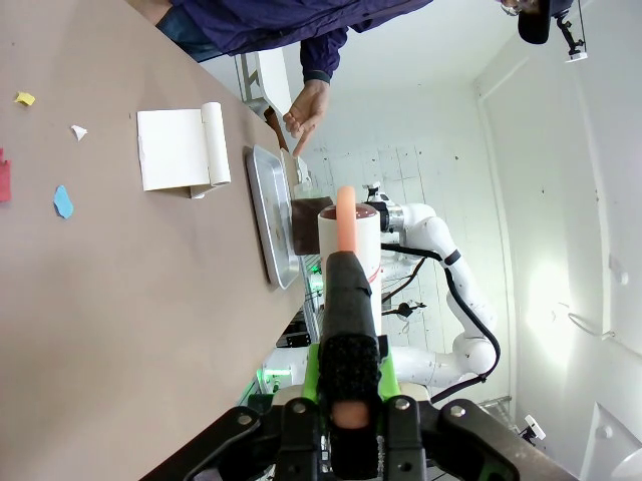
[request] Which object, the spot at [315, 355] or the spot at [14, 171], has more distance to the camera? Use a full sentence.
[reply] Of the spot at [315, 355] and the spot at [14, 171], the more remote from the camera is the spot at [14, 171].
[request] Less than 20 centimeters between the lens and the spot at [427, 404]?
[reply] yes
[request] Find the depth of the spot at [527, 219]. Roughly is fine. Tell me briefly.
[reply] The depth at the spot at [527, 219] is 298 centimeters.
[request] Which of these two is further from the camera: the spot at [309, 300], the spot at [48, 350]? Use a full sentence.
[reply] Ranking the spot at [309, 300] and the spot at [48, 350] by depth, the farther comes out as the spot at [309, 300].
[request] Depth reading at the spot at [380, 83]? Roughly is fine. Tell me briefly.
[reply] The spot at [380, 83] sits 350 centimeters from the camera.
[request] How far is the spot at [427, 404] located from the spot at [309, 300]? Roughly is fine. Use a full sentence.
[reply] The estimated distance from the spot at [309, 300] to the spot at [427, 404] is 207 centimeters.
